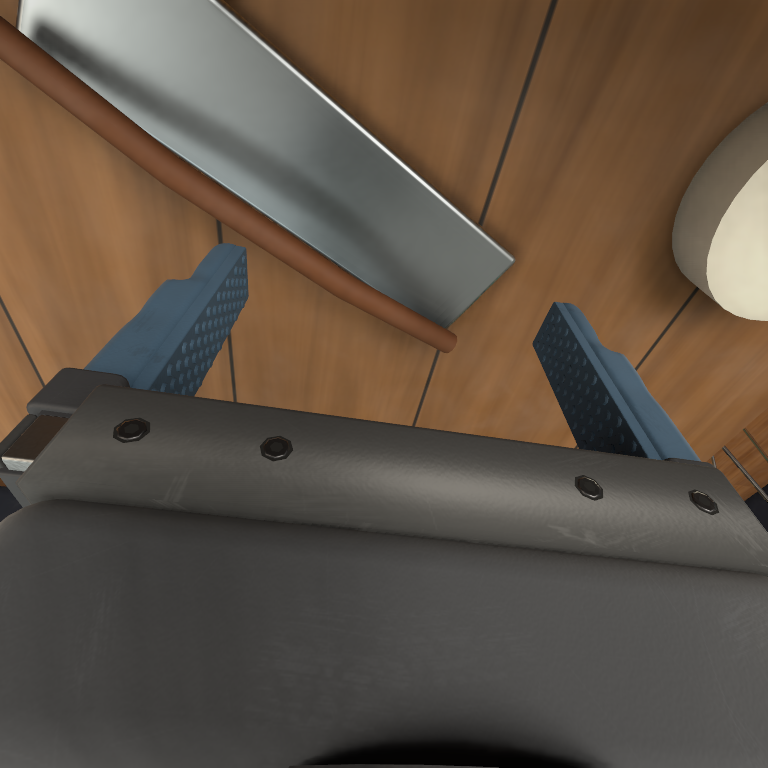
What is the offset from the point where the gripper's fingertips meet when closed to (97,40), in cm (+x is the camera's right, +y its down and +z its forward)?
(-11.4, -9.8, 0.2)

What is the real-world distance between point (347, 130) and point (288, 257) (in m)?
0.058

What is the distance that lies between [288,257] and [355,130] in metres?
0.060

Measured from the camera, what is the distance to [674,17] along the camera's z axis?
0.151 meters

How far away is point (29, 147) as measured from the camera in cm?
18.2

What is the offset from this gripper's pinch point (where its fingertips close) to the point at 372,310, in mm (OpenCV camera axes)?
(-12, -4, 45)

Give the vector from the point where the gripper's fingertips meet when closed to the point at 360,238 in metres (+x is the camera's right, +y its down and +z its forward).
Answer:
(-0.018, -0.041, 0.050)

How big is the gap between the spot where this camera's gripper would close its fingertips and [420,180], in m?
0.070

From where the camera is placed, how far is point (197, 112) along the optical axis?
166 mm

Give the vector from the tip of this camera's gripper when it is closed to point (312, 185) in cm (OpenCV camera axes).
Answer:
(-3.9, -5.9, 3.4)

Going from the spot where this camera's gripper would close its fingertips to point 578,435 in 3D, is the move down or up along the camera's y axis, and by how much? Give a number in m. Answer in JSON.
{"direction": "down", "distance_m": 0.047}

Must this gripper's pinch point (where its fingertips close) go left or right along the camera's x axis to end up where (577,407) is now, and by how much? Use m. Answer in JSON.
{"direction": "right", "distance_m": 0.054}

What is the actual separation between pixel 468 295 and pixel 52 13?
0.202 m

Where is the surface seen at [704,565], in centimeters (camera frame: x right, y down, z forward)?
(4.8, 2.7, 6.0)

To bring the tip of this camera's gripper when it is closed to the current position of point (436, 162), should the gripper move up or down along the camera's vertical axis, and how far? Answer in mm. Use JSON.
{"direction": "up", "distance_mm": 70}

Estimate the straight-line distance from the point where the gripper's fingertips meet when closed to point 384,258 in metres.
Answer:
0.066

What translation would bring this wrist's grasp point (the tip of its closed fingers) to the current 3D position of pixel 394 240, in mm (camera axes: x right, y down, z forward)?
(-1, -40, 50)

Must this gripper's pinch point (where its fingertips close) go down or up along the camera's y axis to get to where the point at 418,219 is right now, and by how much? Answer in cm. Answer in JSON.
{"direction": "up", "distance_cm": 4.7}

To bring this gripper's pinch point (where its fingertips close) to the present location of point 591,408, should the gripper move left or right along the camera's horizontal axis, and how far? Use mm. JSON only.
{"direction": "right", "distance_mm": 54}

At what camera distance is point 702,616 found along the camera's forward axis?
5.2 centimetres
